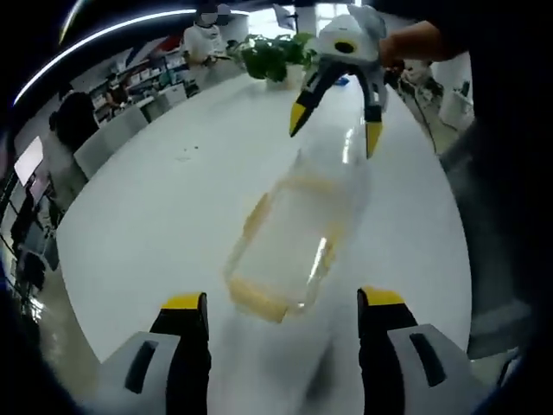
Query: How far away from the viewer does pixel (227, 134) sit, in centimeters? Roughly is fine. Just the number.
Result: 43
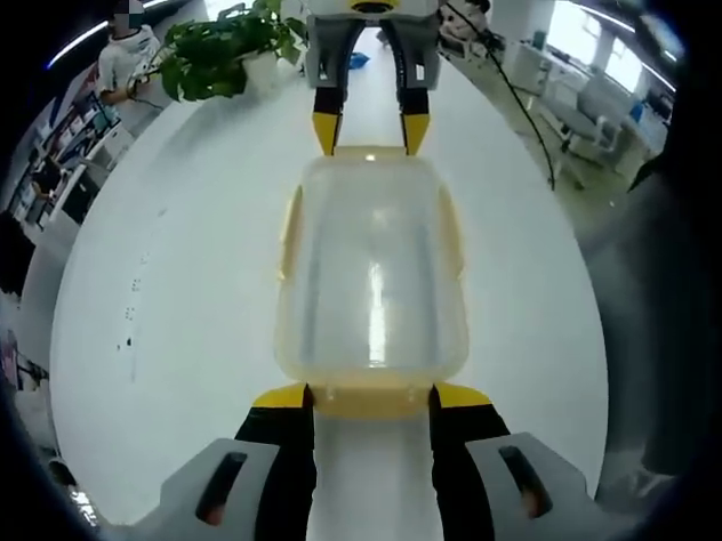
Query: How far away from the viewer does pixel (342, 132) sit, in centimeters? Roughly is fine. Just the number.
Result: 32
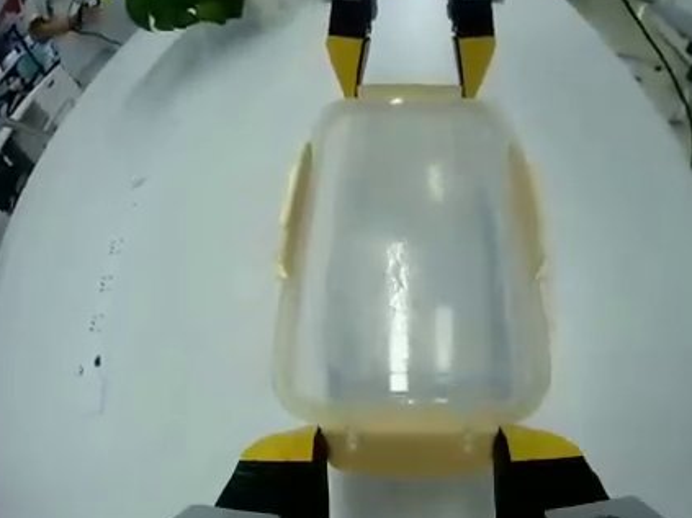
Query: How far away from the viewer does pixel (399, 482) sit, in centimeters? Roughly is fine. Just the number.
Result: 17
